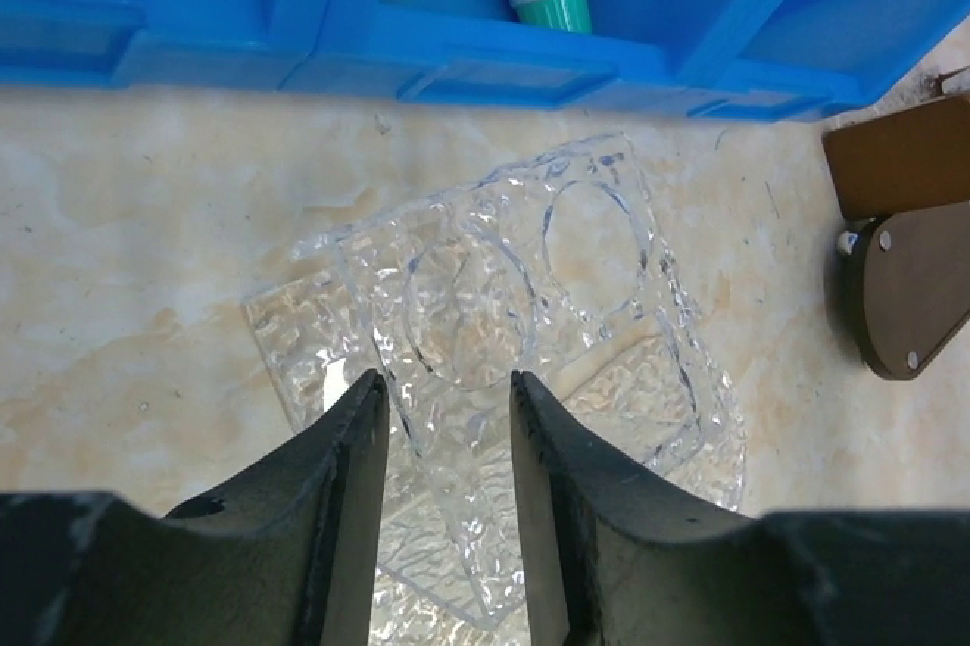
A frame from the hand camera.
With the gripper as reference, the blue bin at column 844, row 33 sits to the right.
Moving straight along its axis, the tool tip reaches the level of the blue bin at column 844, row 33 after 229 mm.
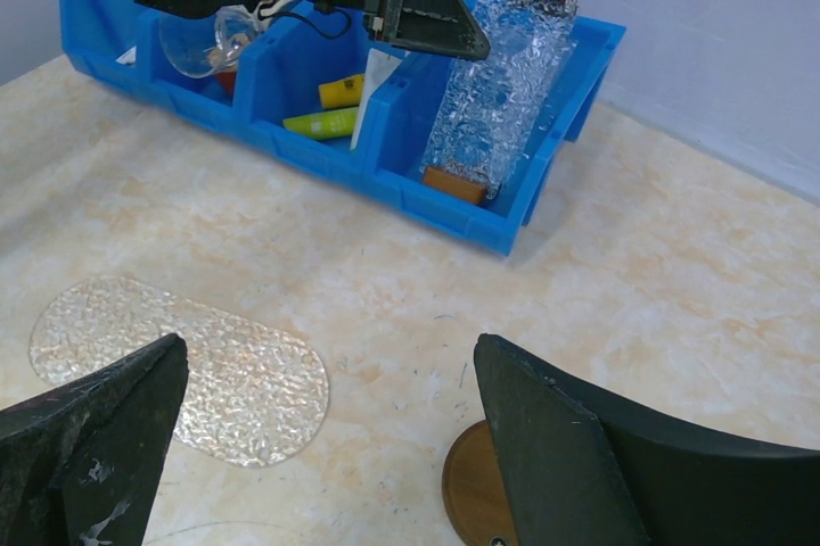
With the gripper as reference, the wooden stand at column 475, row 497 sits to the right.
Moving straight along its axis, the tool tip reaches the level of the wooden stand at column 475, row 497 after 19 mm.
